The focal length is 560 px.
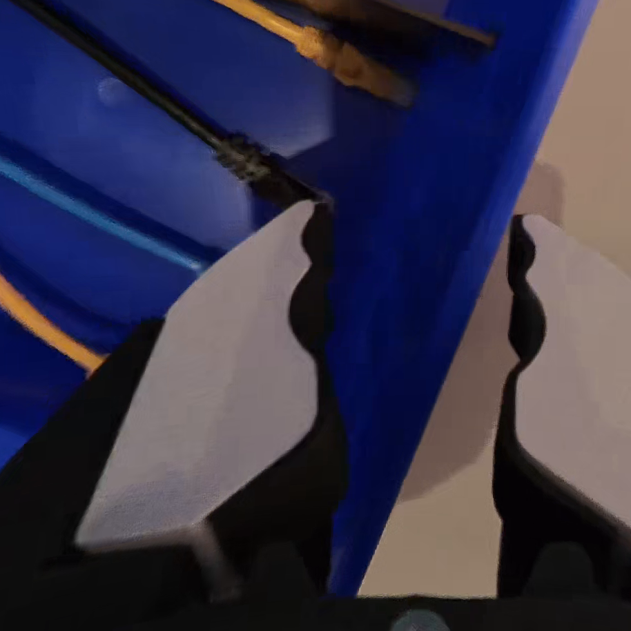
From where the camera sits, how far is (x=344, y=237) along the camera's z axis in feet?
0.63

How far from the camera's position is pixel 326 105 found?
0.590ft

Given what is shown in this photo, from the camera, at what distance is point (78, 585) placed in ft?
0.21

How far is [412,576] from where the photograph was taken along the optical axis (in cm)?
24.7

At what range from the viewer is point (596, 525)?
61 mm

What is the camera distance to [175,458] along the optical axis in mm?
75

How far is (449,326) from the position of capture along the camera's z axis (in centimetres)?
10.0
